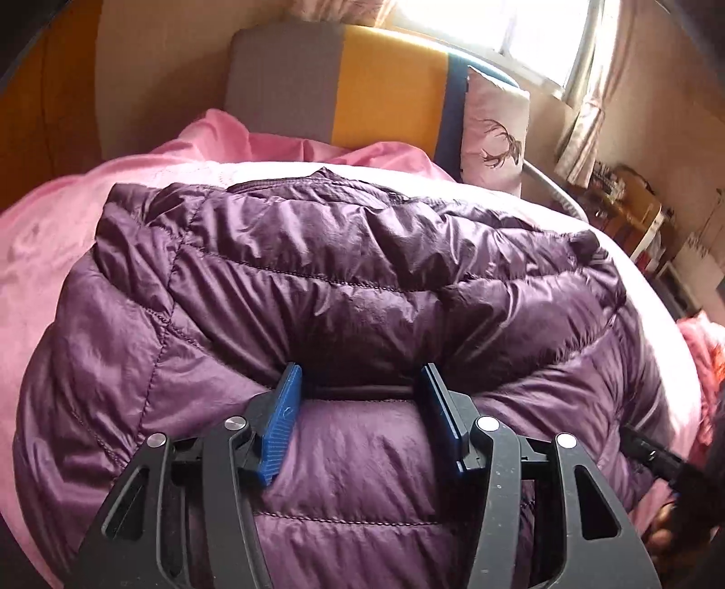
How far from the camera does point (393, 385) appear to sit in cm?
12.5

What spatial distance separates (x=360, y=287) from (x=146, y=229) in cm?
13.7

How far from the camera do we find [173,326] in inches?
4.30

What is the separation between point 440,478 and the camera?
3.15 inches

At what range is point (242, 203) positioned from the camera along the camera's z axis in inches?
6.32

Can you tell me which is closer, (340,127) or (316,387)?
(316,387)

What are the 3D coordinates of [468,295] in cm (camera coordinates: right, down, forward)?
(5.6, -0.4, 14.1)

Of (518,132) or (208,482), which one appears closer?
(208,482)

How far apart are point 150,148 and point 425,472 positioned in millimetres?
1351

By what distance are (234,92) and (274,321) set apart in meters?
0.91

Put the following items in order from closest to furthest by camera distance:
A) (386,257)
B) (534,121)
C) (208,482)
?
(208,482)
(386,257)
(534,121)

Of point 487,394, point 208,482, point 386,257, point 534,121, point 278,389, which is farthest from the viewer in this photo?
point 534,121

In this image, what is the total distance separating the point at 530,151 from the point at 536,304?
160.0 centimetres

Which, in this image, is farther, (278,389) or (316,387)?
(316,387)

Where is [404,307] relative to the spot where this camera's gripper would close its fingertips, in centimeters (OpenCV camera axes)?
(2.1, -3.2, 0.2)

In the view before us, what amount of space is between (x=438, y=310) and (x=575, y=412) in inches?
3.52

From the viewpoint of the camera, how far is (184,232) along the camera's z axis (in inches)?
5.38

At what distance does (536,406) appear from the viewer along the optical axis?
0.345 ft

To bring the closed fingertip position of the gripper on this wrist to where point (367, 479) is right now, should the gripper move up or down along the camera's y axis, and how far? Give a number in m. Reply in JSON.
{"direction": "down", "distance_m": 0.027}

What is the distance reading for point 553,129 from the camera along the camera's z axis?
1.12m

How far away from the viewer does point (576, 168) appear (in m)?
1.11

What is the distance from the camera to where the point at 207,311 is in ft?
0.39

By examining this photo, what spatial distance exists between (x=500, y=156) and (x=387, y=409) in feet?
3.33

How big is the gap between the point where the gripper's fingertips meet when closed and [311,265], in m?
0.06

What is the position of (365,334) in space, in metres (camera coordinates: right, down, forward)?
(0.001, 0.014, 0.124)

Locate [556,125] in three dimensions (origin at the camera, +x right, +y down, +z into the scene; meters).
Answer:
(1.140, -1.036, 1.096)

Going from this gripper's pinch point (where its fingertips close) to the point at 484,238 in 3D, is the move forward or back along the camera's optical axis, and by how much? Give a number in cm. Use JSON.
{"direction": "forward", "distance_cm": 4.3}
